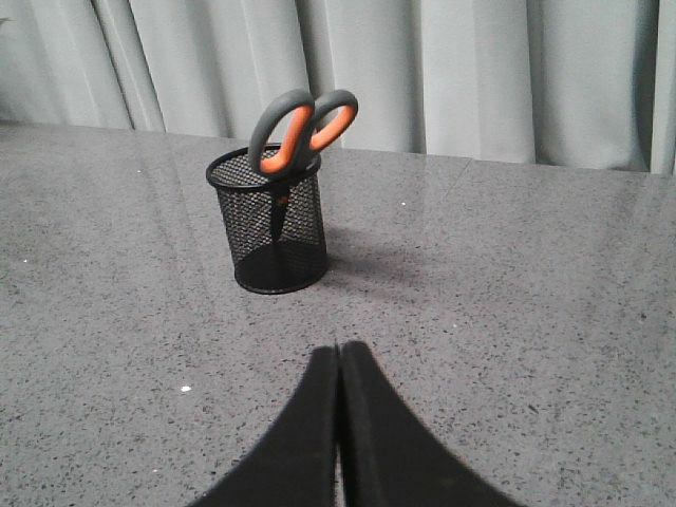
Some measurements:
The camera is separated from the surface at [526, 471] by 26 centimeters.
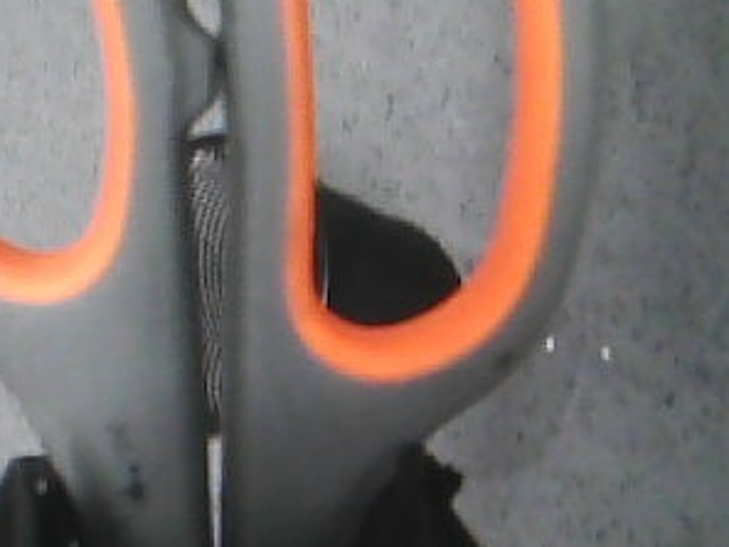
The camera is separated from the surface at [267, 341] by 11 centimeters.
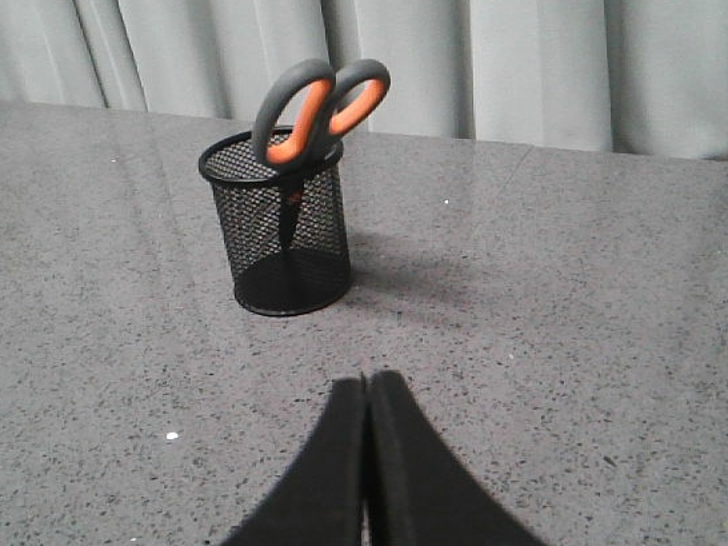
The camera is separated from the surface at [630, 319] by 38 centimeters.
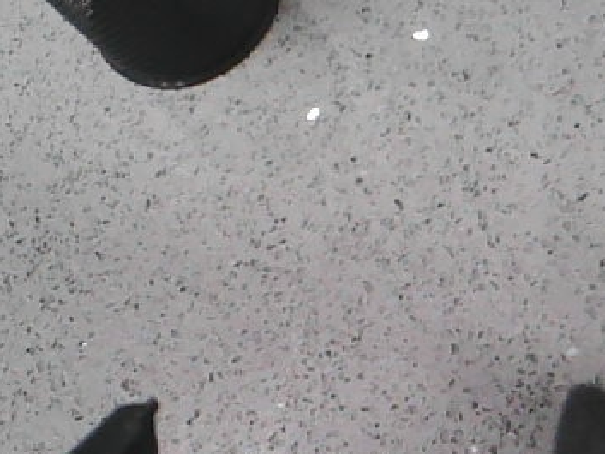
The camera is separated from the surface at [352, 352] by 28 centimeters.
